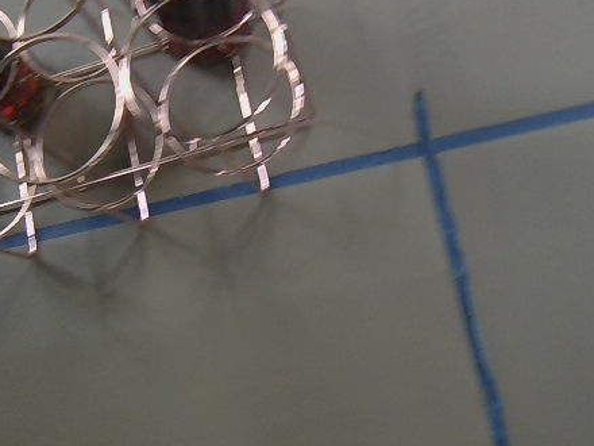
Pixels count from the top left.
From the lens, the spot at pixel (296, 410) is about 39.1 centimetres away.
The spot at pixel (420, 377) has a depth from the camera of 38.3 centimetres.
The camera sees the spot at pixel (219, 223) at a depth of 42.4 centimetres.
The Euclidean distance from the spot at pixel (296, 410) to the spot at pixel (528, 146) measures 21.8 centimetres.
